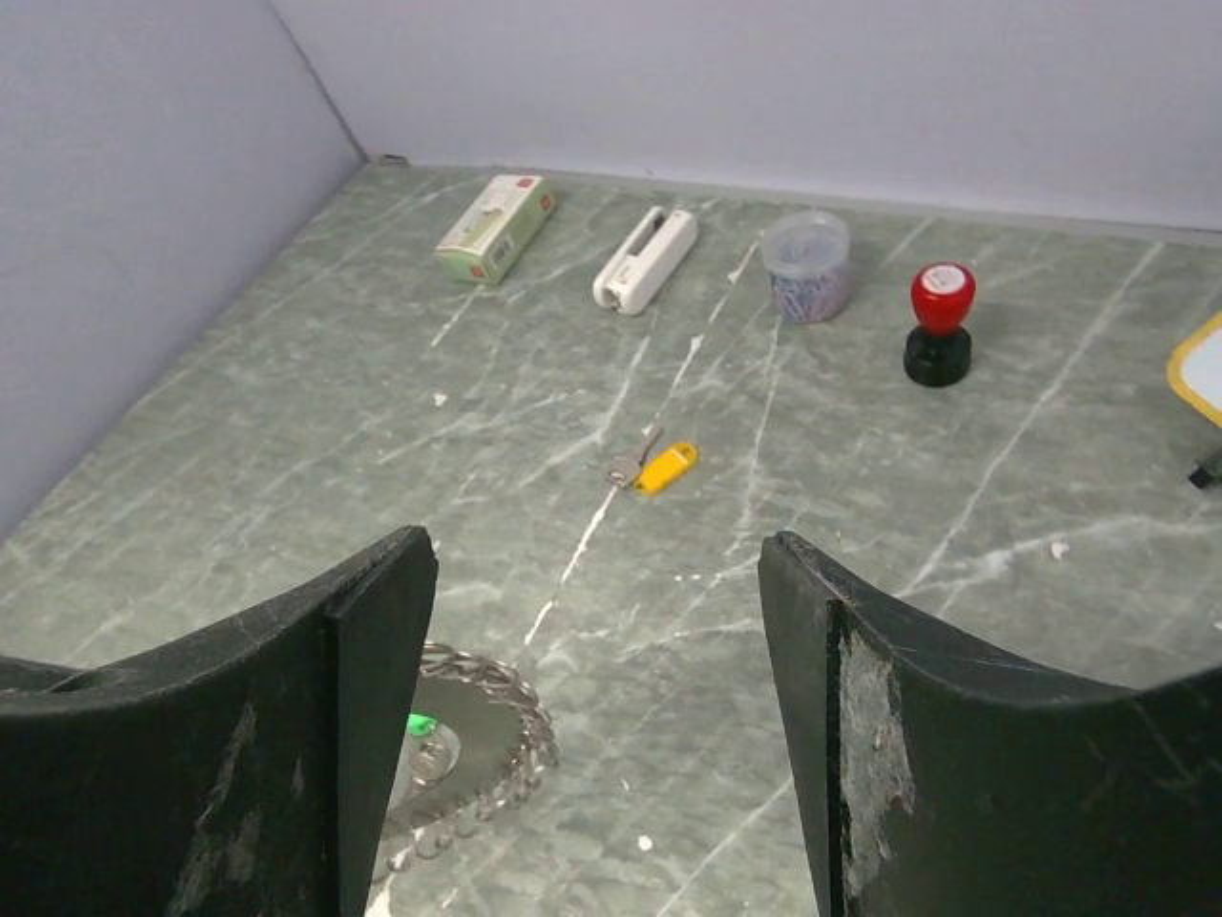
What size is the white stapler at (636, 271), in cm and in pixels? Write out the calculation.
Real span ≈ 10.1 cm
Opposite edges: (607, 309), (682, 212)
Span in pixels = √((682 - 607)² + (309 - 212)²) = 123 px
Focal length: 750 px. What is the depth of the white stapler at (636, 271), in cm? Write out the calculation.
Depth = focal length · real span / span in pixels = 750 · 10.1 / 123 = 61.6 cm
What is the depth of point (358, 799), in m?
0.10
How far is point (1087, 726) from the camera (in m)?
0.04
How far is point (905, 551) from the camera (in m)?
0.42
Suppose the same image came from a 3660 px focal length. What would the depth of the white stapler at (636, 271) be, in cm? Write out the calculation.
Depth = focal length · real span / span in pixels = 3660 · 10.1 / 123 = 300.5 cm
